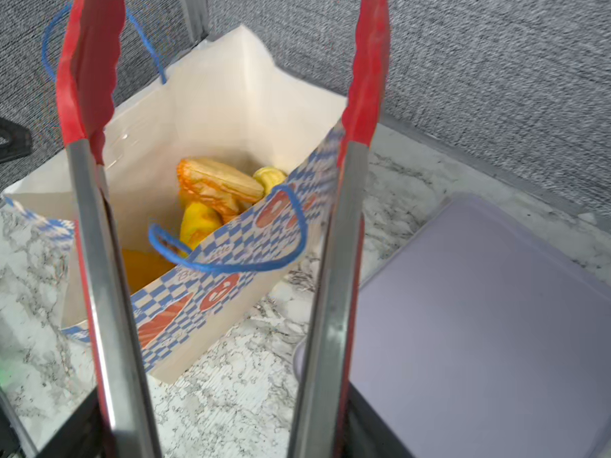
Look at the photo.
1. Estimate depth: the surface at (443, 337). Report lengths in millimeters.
Approx. 498 millimeters.
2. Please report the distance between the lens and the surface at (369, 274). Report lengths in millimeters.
Approx. 531 millimeters.
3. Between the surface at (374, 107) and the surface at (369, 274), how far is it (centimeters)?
Approx. 44.1 centimeters.
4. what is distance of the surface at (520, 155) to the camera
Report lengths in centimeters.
Approx. 62.1 centimeters.
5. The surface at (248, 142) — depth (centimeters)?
Approx. 43.1 centimeters.
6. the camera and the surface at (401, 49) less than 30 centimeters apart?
Nope.
